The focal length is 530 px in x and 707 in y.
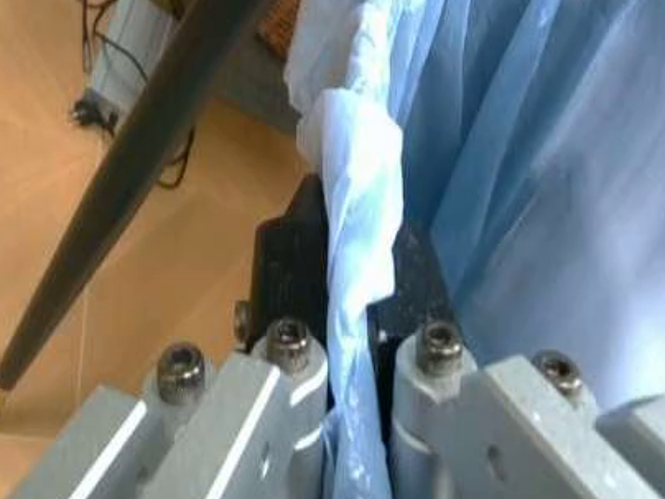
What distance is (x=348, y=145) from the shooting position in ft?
0.35

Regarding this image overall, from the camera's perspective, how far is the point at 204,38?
0.38 metres

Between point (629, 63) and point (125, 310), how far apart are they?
0.81 meters

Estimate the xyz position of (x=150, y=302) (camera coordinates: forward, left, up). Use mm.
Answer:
(896, 312, -67)

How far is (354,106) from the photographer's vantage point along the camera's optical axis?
10.6 centimetres

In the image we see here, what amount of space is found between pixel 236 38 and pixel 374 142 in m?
0.30

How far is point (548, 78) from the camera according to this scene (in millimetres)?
200

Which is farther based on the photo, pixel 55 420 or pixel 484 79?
pixel 55 420

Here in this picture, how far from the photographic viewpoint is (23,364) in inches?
23.34

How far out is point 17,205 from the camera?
31.47 inches

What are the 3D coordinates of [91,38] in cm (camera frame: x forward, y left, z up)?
(100.5, 47.9, 31.4)

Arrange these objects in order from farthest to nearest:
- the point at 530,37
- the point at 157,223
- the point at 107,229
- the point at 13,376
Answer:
the point at 157,223
the point at 13,376
the point at 107,229
the point at 530,37

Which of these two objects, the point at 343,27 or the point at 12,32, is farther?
the point at 12,32

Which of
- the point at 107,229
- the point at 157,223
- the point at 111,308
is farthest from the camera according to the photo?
the point at 157,223

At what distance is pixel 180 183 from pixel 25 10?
1.225ft

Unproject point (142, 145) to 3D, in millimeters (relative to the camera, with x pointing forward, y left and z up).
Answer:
(428, 158, 65)

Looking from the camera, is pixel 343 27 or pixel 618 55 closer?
pixel 343 27

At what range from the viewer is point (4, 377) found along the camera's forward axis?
0.61 metres

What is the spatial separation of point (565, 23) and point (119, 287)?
811 mm

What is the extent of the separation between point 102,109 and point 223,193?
267mm

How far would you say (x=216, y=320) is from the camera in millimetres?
969

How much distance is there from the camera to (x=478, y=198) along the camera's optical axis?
0.694 feet

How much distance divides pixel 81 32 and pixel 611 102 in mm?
1032
